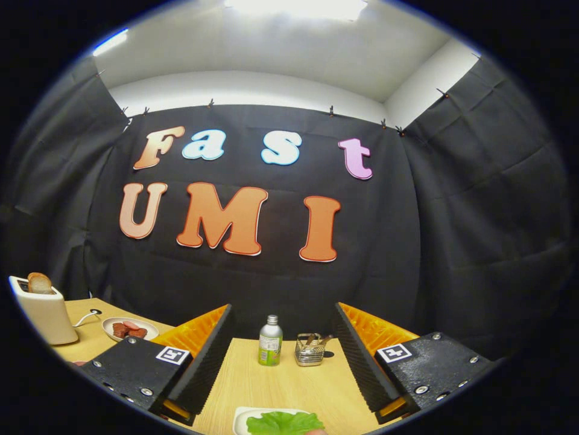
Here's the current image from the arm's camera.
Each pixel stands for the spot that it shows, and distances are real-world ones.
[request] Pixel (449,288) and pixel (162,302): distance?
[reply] Approx. 1.320 meters.
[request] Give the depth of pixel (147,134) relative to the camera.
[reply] Approx. 0.955 meters.
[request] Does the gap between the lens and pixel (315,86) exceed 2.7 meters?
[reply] No.
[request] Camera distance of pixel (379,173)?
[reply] Approx. 1.045 meters.
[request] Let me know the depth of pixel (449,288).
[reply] Approx. 0.628 meters.
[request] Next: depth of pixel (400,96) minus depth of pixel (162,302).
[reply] Approx. 0.796 meters.
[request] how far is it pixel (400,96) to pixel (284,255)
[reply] Approx. 2.174 meters.
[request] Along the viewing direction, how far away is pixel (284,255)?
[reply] Approx. 0.824 meters.
